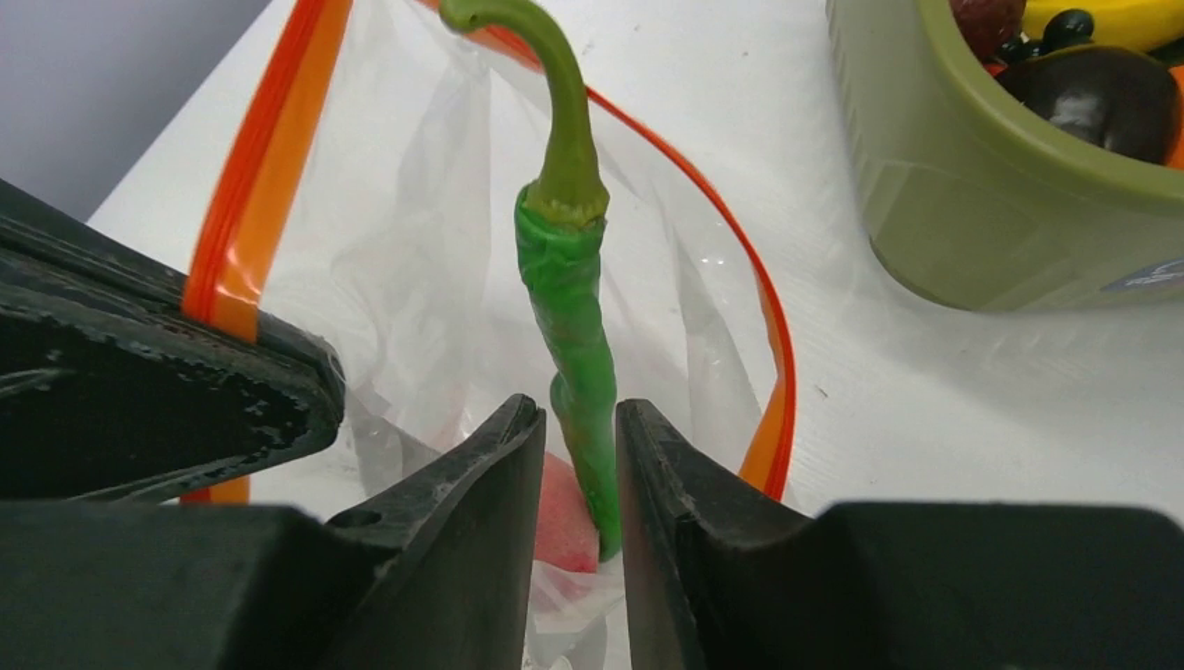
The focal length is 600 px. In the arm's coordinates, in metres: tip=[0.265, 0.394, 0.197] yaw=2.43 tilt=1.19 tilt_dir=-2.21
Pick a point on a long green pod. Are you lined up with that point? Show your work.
Long green pod: pixel (560, 208)
Spot straight below the gripper: (582, 410)
Offset right in the picture ≈ 0.004 m
Offset up in the picture ≈ 0.032 m
Picture right, in the arm's axes = (cos(yaw), sin(yaw)) = (cos(2.43), sin(2.43)) = (-0.757, 0.653)
Picture up, in the arm's axes = (-sin(yaw), cos(yaw)) = (-0.653, -0.757)
Move = offset right × picture right + offset up × picture up = 0.004 × (-0.757, 0.653) + 0.032 × (-0.653, -0.757) = (-0.024, -0.022) m
New position = tip + move = (0.265, 0.394) + (-0.024, -0.022) = (0.241, 0.372) m
Length of the move = √((-0.024)² + (-0.022)²) = 0.033 m
Lined up (within 0.02 m)? 0.033 ≥ 0.02, so no
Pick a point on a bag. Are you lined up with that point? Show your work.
Bag: pixel (384, 159)
Spot straight below the gripper: (582, 410)
Offset right in the picture ≈ -0.171 m
Offset up in the picture ≈ 0.206 m
Picture right, in the arm's axes = (cos(yaw), sin(yaw)) = (cos(2.43), sin(2.43)) = (-0.757, 0.653)
Picture up, in the arm's axes = (-sin(yaw), cos(yaw)) = (-0.653, -0.757)
Move = offset right × picture right + offset up × picture up = -0.171 × (-0.757, 0.653) + 0.206 × (-0.653, -0.757) = (-0.005, -0.268) m
New position = tip + move = (0.265, 0.394) + (-0.005, -0.268) = (0.260, 0.126) m
Length of the move = √((-0.005)² + (-0.268)²) = 0.268 m
Lined up (within 0.02 m)? 0.268 ≥ 0.02, so no
